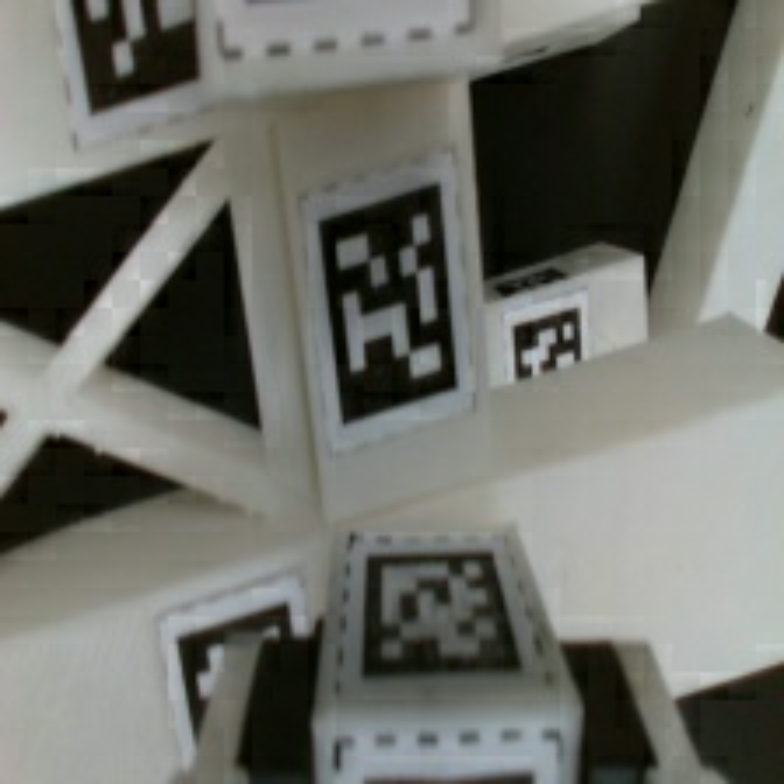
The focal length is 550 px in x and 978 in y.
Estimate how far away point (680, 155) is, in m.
0.187
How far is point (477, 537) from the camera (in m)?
0.090
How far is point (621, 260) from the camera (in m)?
0.166
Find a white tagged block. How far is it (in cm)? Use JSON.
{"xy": [442, 659], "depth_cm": 6.7}
